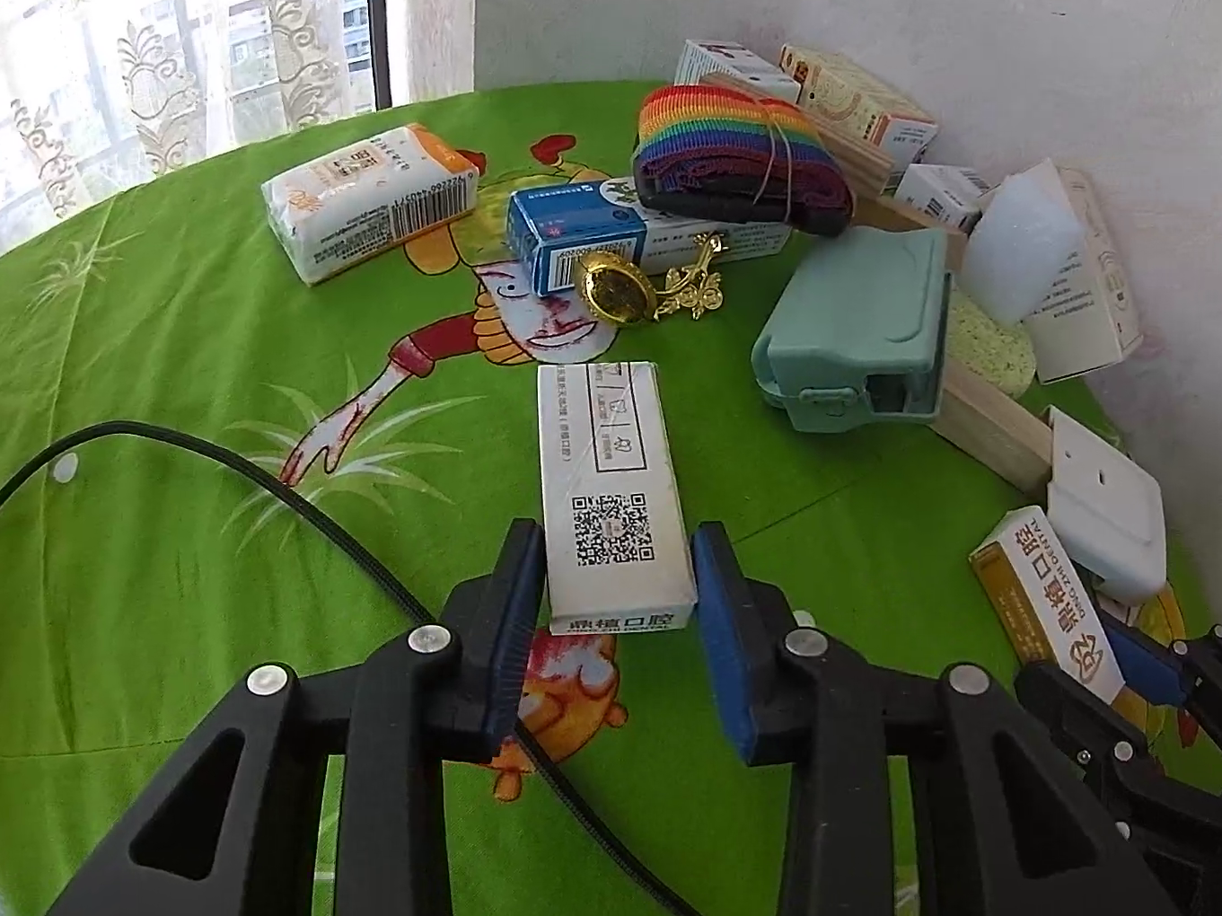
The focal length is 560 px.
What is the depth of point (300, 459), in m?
0.138
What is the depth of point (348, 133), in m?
0.238
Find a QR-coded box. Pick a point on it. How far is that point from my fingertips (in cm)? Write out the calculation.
Where the fingertips would meet: at (613, 538), depth ≈ 13.1 cm
QR-coded box: at (611, 492), depth ≈ 11.5 cm
Forward = object depth - fingertip depth = 11.5 - 13.1 = -1.6 cm
Right of the fingertips ≈ 0.0 cm
Down from the fingertips ≈ -1.4 cm
Straight-line distance = sqrt(forward^2 + right^2 + down^2) = sqrt((-1.6)^2 + 0.0^2 + (-1.4)^2) = 2.1 cm
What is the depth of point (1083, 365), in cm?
18.3
